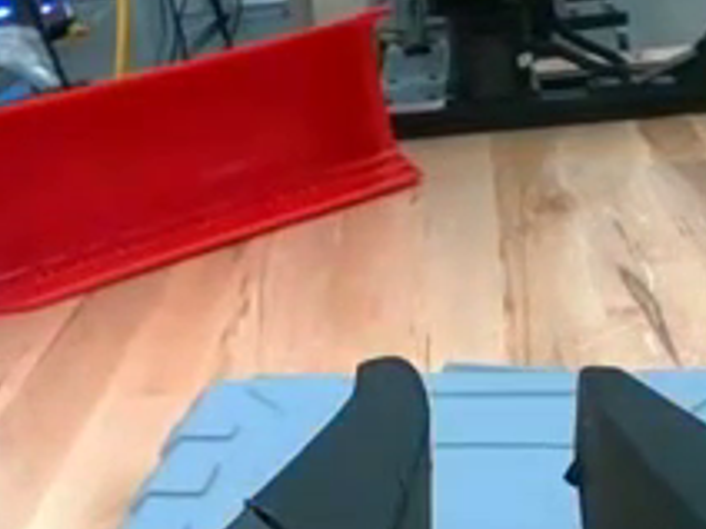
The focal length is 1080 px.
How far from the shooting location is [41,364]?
19.09 inches

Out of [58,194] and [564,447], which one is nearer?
[564,447]

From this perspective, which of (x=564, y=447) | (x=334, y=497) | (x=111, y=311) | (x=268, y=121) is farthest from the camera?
(x=268, y=121)

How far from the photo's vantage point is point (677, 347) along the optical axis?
0.421 meters

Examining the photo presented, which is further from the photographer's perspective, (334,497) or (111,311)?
(111,311)

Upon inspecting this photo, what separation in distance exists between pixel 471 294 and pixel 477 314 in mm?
19

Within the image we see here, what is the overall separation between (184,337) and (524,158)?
0.240 metres

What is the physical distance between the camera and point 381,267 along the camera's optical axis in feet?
1.711

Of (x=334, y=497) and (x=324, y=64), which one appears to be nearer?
(x=334, y=497)

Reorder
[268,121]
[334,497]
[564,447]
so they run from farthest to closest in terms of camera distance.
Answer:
[268,121]
[564,447]
[334,497]

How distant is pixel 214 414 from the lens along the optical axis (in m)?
0.341

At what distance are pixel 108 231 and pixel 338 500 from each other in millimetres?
534

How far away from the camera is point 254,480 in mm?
310

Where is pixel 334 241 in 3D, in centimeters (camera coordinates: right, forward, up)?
(-0.9, 55.8, 1.2)

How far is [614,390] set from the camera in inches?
3.90

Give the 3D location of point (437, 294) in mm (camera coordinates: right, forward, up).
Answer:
(39, 487, -13)

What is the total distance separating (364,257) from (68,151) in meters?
0.167

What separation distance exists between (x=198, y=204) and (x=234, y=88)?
0.069 meters

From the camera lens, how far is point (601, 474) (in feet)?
0.314

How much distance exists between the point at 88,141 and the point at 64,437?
19.7 cm

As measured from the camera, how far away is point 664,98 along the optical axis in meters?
0.687

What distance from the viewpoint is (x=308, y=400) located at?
0.339m

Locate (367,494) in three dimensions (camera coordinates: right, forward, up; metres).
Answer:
(0.001, 0.076, -0.016)
